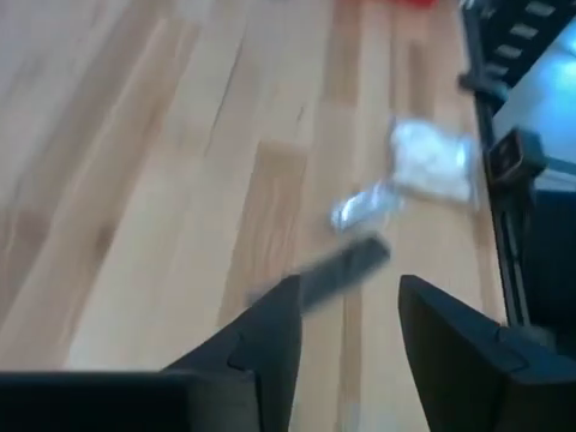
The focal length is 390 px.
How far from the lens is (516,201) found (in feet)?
1.14

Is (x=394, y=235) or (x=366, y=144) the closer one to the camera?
(x=394, y=235)

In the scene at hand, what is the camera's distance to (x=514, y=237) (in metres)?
0.35

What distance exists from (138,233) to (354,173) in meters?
0.19

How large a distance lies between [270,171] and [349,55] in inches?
7.63

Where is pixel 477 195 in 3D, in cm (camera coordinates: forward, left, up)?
(37.1, -18.8, 2.1)

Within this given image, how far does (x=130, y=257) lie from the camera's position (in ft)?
0.97

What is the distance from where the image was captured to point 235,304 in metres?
0.29

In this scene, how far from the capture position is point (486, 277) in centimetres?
33.1

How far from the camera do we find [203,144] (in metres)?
0.36

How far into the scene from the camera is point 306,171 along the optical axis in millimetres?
358

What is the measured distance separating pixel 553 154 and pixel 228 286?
1829 millimetres

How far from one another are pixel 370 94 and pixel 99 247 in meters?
0.30

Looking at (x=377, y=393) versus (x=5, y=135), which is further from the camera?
(x=5, y=135)

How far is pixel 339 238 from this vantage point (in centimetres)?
32.9

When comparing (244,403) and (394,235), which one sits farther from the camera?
(394,235)

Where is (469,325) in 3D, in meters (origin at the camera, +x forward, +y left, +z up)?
(0.069, -0.034, -0.021)
